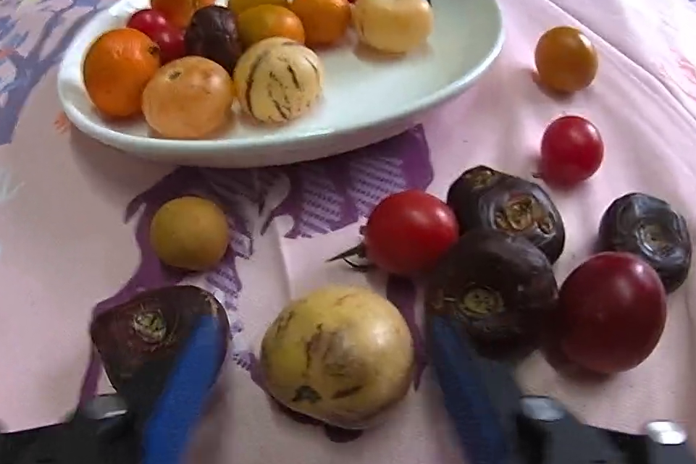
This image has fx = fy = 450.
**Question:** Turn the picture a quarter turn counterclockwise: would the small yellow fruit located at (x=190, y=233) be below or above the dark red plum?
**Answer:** below

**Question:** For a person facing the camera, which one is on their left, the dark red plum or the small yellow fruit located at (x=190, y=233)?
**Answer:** the dark red plum

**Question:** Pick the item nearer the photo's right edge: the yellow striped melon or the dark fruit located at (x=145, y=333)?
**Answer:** the yellow striped melon

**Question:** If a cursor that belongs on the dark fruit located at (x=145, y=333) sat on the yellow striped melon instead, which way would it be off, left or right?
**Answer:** right

